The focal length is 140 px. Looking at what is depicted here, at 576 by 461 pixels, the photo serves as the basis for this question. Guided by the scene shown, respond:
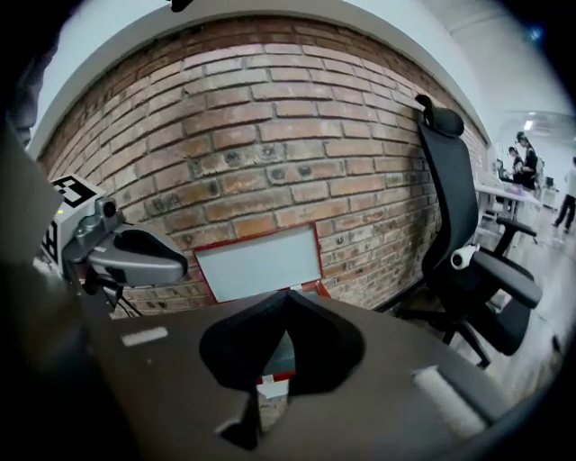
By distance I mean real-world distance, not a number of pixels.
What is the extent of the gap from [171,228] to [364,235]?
0.652 meters

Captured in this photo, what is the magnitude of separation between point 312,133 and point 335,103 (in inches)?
5.40

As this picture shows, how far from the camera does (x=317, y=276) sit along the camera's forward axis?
436 millimetres

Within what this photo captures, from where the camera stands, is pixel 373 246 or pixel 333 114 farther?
pixel 373 246

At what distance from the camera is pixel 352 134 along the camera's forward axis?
362 mm

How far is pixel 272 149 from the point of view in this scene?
0.332 meters

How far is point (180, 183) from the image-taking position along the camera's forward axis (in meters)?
0.299

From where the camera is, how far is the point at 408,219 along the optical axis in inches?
20.54

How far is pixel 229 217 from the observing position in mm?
356

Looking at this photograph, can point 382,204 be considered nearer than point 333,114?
No

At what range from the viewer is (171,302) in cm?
38.2

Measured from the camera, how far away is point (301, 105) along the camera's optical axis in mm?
309

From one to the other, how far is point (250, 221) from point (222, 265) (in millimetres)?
161

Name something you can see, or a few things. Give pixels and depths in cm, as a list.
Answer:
- raised lid (259, 261): 40.0 cm

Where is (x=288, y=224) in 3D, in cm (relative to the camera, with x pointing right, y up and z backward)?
(-0.2, 0.3, -40.0)

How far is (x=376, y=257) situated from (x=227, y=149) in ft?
2.241

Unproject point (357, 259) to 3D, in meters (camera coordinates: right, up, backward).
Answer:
(0.277, -0.138, -0.507)

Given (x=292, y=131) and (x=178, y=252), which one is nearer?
(x=178, y=252)
